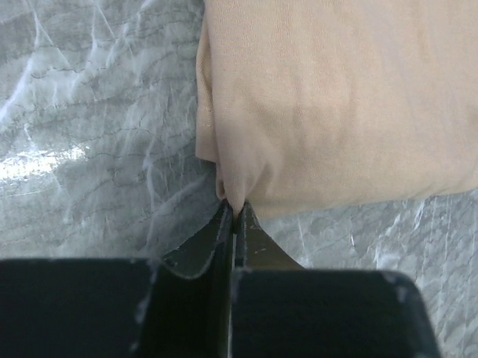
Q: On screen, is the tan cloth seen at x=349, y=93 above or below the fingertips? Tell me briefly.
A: The tan cloth seen at x=349, y=93 appears above the fingertips in the frame.
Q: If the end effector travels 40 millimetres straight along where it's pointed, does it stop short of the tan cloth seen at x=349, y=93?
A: Yep.
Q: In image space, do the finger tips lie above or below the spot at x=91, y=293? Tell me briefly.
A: The finger tips appear above the spot at x=91, y=293 in the photo.
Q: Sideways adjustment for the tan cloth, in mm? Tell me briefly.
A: 59 millimetres right, roughly.
